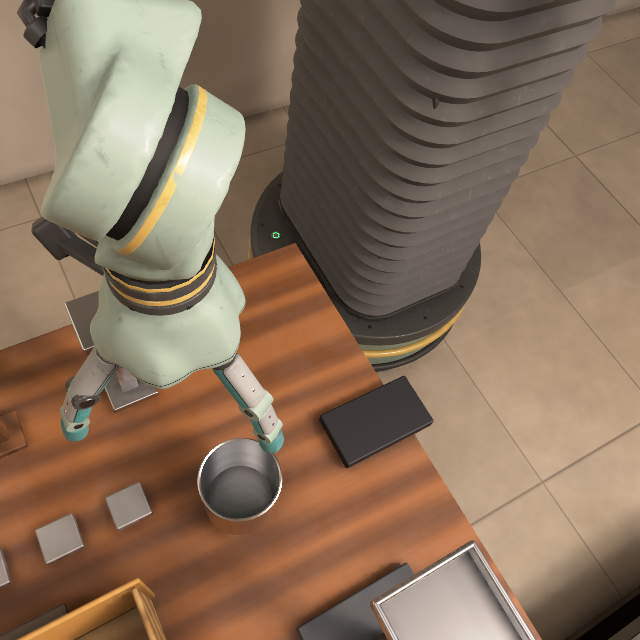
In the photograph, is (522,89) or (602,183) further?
(602,183)

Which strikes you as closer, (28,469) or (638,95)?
(28,469)

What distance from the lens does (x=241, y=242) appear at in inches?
66.35

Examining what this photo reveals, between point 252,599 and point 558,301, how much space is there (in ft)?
4.678

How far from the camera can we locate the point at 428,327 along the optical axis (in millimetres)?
1328

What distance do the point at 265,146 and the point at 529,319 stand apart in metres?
0.928

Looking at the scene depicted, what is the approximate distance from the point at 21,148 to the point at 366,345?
105.8cm

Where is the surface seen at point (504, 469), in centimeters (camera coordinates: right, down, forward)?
(43.5, 35.3, 145.0)

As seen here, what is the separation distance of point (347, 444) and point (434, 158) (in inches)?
19.69

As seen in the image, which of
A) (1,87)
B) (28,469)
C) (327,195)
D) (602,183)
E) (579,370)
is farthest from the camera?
(602,183)

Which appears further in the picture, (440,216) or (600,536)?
(600,536)

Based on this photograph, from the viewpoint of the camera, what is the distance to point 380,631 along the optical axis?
19.98 inches

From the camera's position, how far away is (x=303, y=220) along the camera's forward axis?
4.386 feet

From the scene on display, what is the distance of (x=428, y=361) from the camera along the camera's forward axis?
5.150 ft

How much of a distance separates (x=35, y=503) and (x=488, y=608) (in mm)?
393

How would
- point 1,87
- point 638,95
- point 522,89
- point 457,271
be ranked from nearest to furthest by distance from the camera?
point 522,89
point 457,271
point 1,87
point 638,95

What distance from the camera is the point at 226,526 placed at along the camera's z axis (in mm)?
509

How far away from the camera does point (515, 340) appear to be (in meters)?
1.633

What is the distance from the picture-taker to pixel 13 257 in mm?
1576

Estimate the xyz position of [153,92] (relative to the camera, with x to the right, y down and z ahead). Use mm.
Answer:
(-63, -87, 234)

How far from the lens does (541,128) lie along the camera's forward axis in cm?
97.2

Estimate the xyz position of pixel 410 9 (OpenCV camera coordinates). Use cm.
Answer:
(11.1, -38.2, 75.6)

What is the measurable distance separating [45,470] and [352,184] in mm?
709
